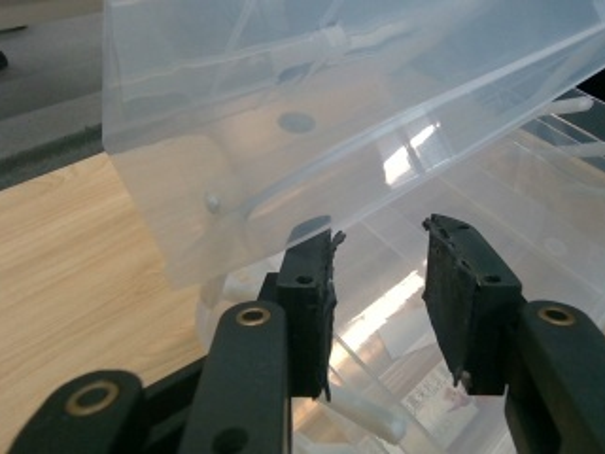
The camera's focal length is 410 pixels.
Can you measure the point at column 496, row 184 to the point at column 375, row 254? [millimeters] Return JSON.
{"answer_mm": 180}
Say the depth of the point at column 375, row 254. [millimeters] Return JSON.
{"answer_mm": 383}
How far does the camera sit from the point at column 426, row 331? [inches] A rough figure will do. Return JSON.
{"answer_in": 13}
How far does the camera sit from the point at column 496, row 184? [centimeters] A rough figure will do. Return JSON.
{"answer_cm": 45}
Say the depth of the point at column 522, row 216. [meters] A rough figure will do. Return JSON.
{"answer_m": 0.42}
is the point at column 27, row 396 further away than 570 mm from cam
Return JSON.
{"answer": false}
